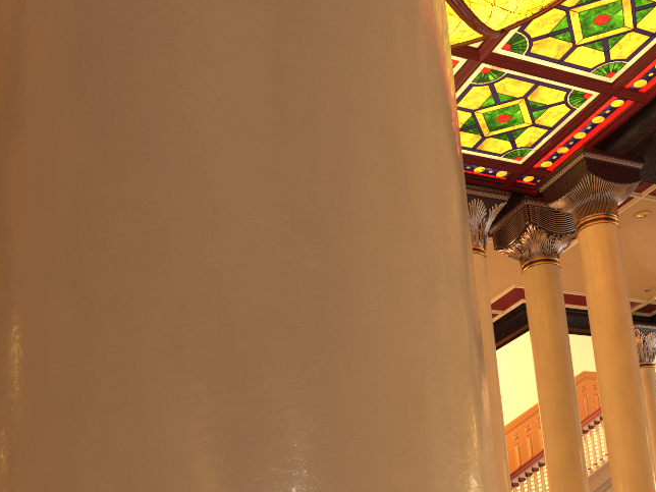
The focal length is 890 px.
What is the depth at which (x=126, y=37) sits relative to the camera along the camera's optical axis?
0.54 metres

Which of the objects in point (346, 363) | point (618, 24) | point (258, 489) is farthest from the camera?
point (618, 24)

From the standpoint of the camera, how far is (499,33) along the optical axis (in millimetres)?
6421

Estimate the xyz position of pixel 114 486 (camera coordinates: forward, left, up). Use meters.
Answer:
(0.43, 0.10, -0.12)

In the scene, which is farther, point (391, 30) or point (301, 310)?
point (391, 30)

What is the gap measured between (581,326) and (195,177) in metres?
11.9

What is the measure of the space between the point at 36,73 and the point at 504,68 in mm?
6689

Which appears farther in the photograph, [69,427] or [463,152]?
[463,152]

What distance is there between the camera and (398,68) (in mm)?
584

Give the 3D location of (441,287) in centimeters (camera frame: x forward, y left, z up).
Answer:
(54, -7, -2)

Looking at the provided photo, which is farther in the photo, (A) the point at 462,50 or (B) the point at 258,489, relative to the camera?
(A) the point at 462,50

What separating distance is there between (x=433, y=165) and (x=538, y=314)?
7.71 m

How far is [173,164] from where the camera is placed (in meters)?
0.50

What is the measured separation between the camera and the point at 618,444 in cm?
674

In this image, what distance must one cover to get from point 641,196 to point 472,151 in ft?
6.95

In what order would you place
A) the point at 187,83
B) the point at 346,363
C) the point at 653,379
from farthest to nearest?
1. the point at 653,379
2. the point at 187,83
3. the point at 346,363

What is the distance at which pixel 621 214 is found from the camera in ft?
30.7

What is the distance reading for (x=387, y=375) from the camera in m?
0.48

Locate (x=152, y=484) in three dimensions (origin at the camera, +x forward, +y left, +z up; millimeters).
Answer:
(427, 85, -115)

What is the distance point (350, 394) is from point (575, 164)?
7.52 meters

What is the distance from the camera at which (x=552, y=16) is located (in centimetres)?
656

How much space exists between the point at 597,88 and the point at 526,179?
1.47 metres

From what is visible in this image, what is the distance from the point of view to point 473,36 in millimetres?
6213
